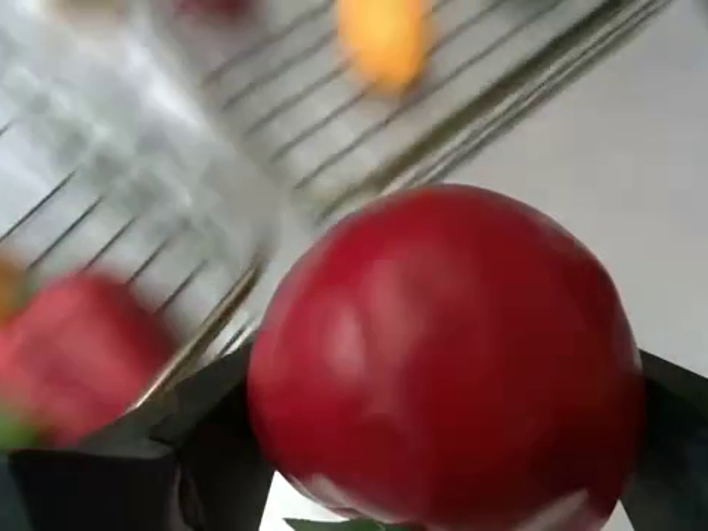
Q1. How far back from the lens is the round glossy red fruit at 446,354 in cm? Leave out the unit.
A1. 5.8

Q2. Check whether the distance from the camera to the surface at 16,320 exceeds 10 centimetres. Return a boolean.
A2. True

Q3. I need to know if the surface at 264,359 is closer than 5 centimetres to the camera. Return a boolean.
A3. False

